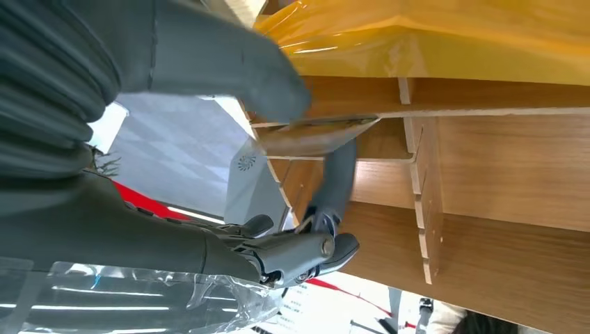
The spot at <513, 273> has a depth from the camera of 0.184 m.
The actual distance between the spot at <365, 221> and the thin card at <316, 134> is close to 0.125 m.
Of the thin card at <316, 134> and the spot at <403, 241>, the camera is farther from the spot at <403, 241>.
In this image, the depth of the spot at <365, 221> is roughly 0.249 m.
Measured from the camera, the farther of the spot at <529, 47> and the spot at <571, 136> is the spot at <571, 136>.
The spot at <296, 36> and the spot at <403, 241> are 0.161 m apart.
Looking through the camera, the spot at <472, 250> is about 0.201 m away.
